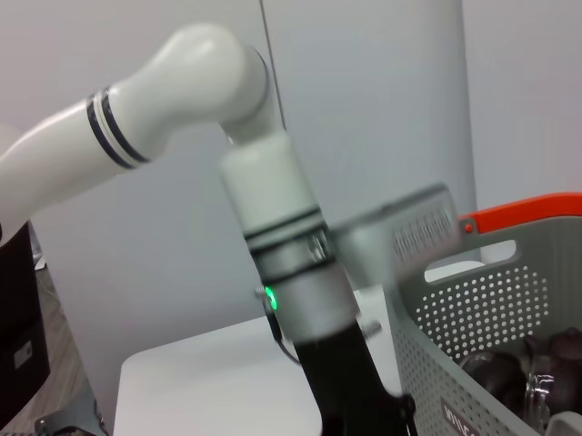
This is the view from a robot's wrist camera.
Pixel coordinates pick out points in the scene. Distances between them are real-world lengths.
Judging from the image, how far is the spot at pixel [423, 223] from the spot at pixel [358, 409]? Answer: 5.8 inches
Now determine: the spot at pixel [416, 60] or the spot at pixel [17, 173], which is farther from the camera? Answer: the spot at pixel [416, 60]
Is the spot at pixel [404, 120] nearer to the point the photo was taken from than the spot at pixel [423, 223]? Answer: no
Checking: how far is the spot at pixel [316, 312] from my camera right now? Answer: 15.8 inches
For this image, is the spot at pixel [358, 409] less than 9 inches away from the camera? Answer: no
Depth to the spot at pixel [256, 87], please. Answer: 15.4 inches
need distance the spot at pixel [404, 120] to the spot at pixel [256, 87] Answer: 19.6 inches
What distance separates the spot at pixel [17, 173] from the spot at pixel [416, 60]? Answer: 23.3 inches
